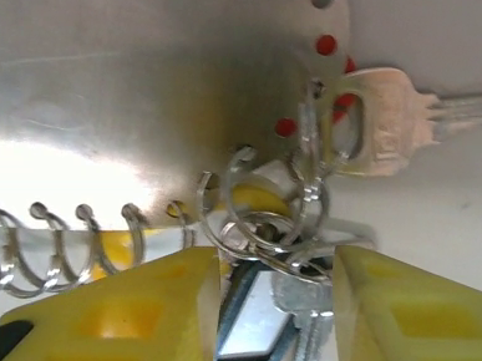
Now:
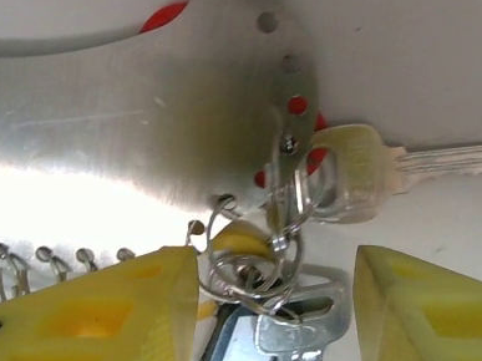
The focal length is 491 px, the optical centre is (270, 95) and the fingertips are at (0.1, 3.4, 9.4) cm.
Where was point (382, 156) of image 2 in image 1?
[412, 104]
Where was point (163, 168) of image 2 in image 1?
[174, 115]
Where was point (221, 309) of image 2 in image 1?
[237, 267]
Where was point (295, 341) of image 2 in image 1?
[316, 299]
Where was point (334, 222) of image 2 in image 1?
[358, 175]
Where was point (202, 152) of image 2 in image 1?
[218, 97]
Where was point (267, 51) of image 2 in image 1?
out of view
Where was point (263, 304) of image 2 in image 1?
[284, 260]
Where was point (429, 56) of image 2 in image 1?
out of view
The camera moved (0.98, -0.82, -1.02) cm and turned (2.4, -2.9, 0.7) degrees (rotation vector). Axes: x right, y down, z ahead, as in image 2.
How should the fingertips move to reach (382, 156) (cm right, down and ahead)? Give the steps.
In image 1: (412, 104)
Lens distortion: small
Corrected for the turn = (412, 104) rotated by (-2.4, 2.9, -0.7) degrees = (440, 123)
Disparity in x = 440 − 382 = 58 px
Pixels from centre = 440 − 270 = 170 px
Depth = (focal length × move right − pixels from centre × move ahead) / disparity = (491 × 0.98 − 170 × (-1.02)) / 58 = (481.18 − (-173.4)) / 58 = 654.58 / 58 = 11.3 cm
Right of the camera = (x − centre x) × depth / focal length = (382 − 270) × 11.3 / 491 = 2.6 cm
Down from the camera = (y − centre y) × depth / focal length = (156 − 95) × 11.3 / 491 = 1.4 cm
Offset = (right, down, depth) − fingertips = (2.6, 1.4, 11.3) − (0.1, 3.4, 9.4) = (2.5, -2.0, 1.9) cm
Is that point where the fingertips would close? no
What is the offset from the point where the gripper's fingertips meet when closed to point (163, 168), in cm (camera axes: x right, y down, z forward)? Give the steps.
In image 1: (174, 115)
Lens distortion: small
Corrected for the turn = (174, 115) rotated by (-2.4, 2.9, -0.7) degrees = (200, 136)
Disparity in x = 200 − 163 = 37 px
Pixels from centre = 200 − 270 = -70 px
Depth = (focal length × move right − pixels from centre × move ahead) / disparity = (491 × 0.98 − (-70) × (-1.02)) / 37 = (481.18 − 71.4) / 37 = 409.78 / 37 = 11.1 cm
Right of the camera = (x − centre x) × depth / focal length = (163 − 270) × 11.1 / 491 = -2.4 cm
Down from the camera = (y − centre y) × depth / focal length = (168 − 95) × 11.1 / 491 = 1.7 cm
Offset = (right, down, depth) − fingertips = (-2.4, 1.7, 11.1) − (0.1, 3.4, 9.4) = (-2.5, -1.7, 1.7) cm
Is that point where the fingertips would close? no
